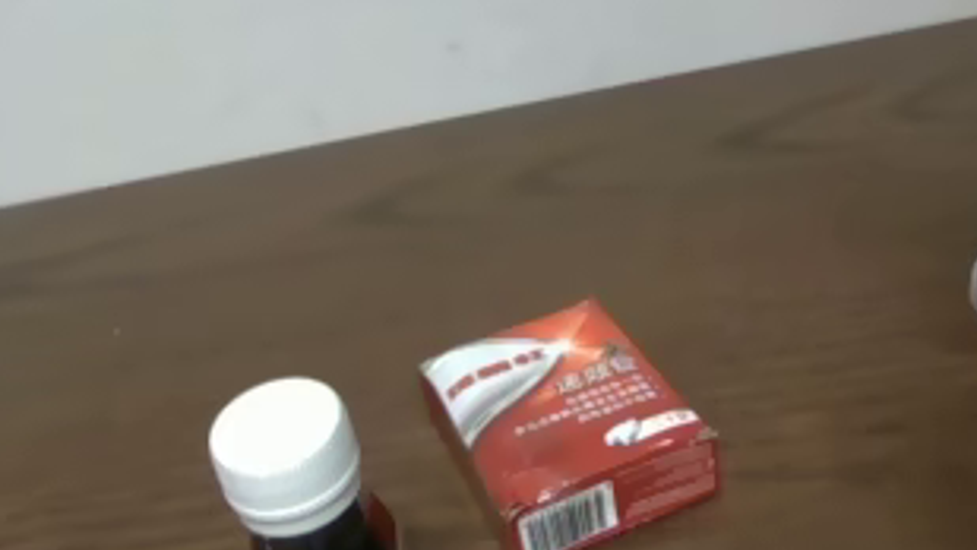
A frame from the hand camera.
Can I get the width of the white cap? [cm] Number only.
2.9
Let's figure out how wide the red box is. [cm] Number only.
6.8
How far from the red box at <580, 437> is the white cap at <282, 440>? [cm] Number only.
12.0
Camera-to-white cap range? [cm] Number only.
22.0
please estimate depth for the red box
[cm] Number only.
31.7
